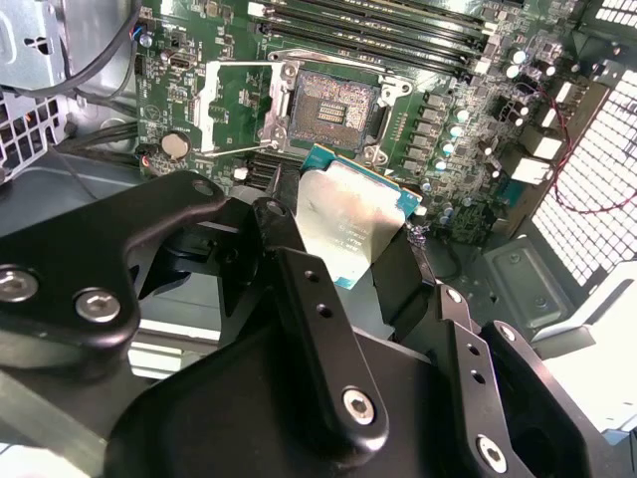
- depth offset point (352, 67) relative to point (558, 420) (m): 0.183
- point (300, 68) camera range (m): 0.271
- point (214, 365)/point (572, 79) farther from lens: point (572, 79)
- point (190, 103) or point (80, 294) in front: point (80, 294)
